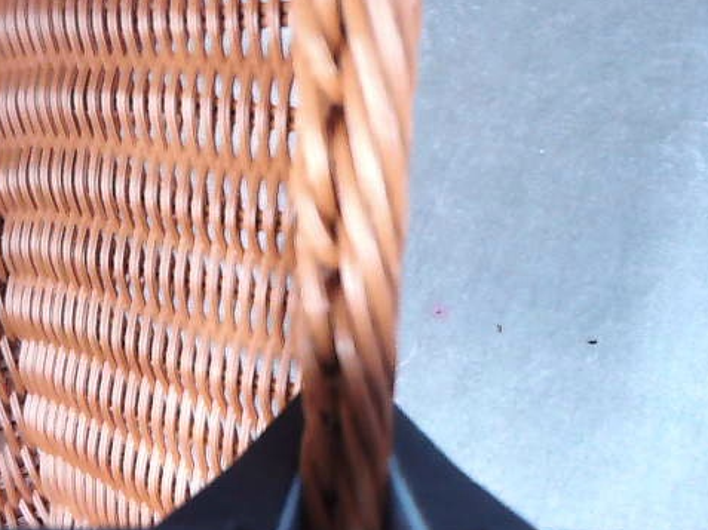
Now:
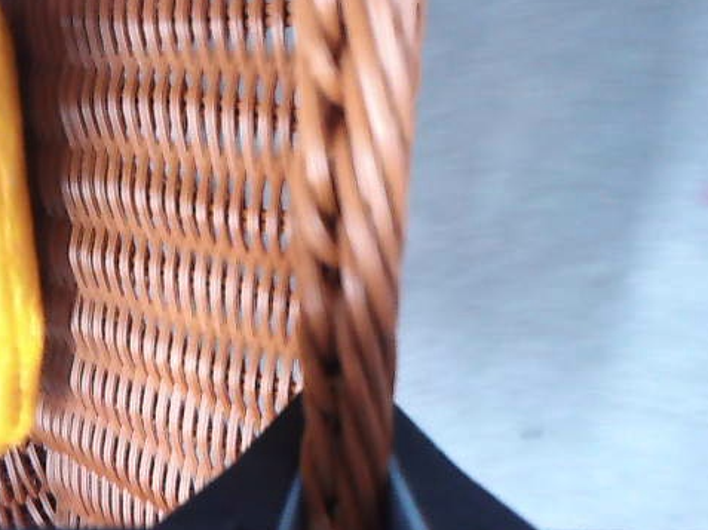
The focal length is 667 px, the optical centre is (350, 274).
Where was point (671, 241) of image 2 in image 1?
[417, 346]
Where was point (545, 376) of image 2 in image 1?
hidden
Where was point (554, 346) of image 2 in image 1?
hidden
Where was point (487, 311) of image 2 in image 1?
hidden
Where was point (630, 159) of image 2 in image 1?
hidden
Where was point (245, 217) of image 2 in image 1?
moved
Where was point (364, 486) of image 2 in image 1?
on the gripper
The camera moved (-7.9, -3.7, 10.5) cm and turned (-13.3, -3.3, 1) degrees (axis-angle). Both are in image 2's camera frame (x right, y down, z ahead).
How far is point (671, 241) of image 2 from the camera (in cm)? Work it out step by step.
Same point in image 1: (417, 346)
Lens distortion: small
Without the rotation = (417, 346) rotated by (13.3, 3.3, -1) degrees = (456, 189)
Parallax in x = 456 − 671 = -215 px
Pixels from centre = 456 − 350 = 106 px
Depth = (focal length × move right − pixels from centre × move ahead) / parallax = (667 × (-7.9) − 106 × 10.5) / (-215) = (-5269.3 − 1113) / (-215) = -6382.3 / (-215) = 29.7 cm
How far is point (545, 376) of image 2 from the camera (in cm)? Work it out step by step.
Same point in image 1: hidden, so can't triangulate
Depth by eye ≈ 31.8 cm
